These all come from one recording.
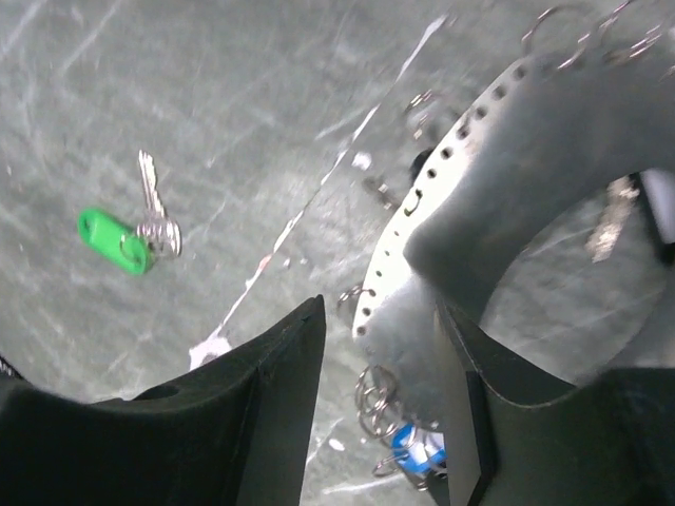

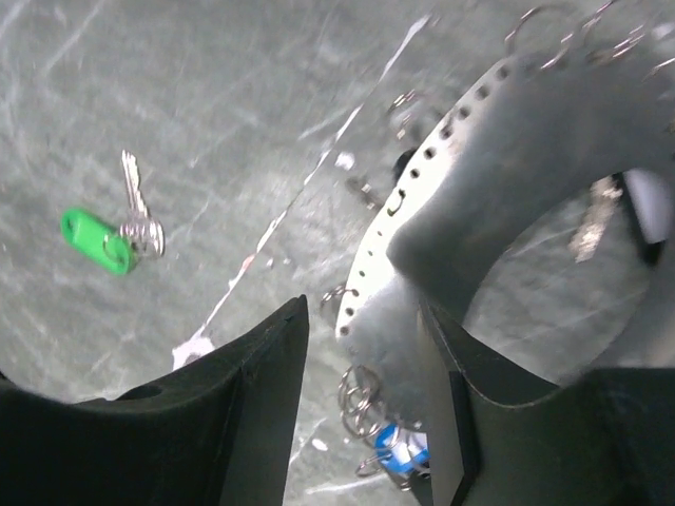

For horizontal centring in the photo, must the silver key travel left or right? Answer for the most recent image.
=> left
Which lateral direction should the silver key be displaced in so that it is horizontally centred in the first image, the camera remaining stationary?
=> left
